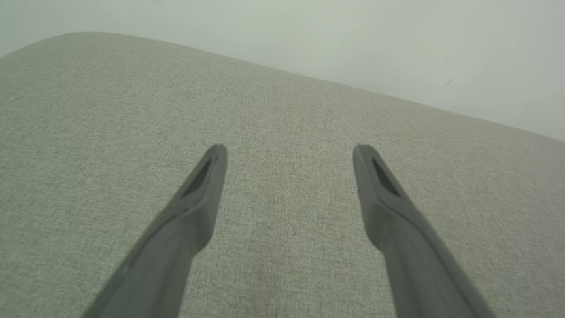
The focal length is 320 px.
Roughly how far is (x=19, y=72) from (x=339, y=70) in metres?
0.467

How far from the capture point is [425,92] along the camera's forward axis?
0.600 meters

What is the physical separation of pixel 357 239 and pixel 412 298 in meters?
0.156

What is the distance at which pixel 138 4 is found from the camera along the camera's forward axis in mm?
526

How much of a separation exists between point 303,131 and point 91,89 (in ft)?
0.654

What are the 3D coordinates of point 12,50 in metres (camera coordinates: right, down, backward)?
(-0.525, -0.209, -0.586)

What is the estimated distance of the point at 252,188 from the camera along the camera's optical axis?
0.230 meters

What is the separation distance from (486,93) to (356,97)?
36.1 cm

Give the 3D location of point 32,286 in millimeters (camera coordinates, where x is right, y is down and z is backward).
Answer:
(-123, 63, -161)

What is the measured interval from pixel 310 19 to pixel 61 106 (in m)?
0.404

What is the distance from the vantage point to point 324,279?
0.193 meters

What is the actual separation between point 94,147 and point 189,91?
108mm

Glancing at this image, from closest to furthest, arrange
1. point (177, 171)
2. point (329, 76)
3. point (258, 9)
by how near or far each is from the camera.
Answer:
point (177, 171) → point (258, 9) → point (329, 76)

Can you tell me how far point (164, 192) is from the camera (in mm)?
213

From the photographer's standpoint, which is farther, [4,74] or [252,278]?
[4,74]

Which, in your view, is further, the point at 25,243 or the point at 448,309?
the point at 25,243

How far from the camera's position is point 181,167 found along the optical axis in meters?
0.232

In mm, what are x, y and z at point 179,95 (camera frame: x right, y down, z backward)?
(-99, -61, -303)

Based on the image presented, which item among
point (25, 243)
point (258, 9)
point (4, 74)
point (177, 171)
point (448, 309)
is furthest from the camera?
point (258, 9)

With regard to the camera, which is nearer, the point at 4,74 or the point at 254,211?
the point at 254,211

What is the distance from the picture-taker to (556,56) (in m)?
0.541

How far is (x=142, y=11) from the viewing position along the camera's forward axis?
1.747ft

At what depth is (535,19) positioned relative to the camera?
503 mm
